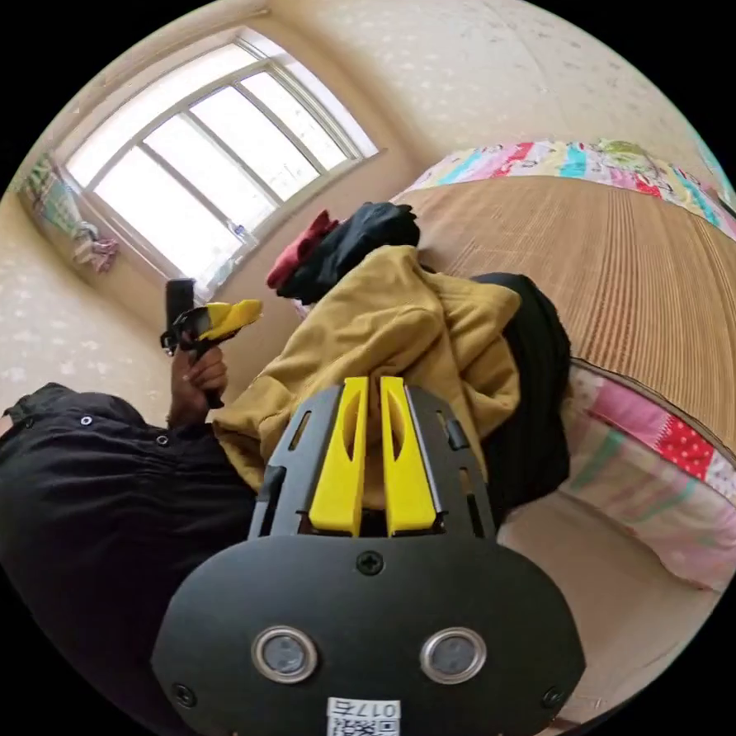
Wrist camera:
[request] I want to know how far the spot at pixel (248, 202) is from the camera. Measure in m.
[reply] I'd say 1.364 m.
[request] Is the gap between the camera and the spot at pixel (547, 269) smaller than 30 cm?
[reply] No.
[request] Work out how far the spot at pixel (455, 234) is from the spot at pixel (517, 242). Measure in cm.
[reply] The distance is about 22.2 cm.
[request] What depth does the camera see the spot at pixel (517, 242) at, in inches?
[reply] The spot at pixel (517, 242) sits about 18.4 in away.
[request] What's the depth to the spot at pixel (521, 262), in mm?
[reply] Approximately 427 mm.
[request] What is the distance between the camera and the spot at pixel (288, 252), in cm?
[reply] Close to 73.6 cm.
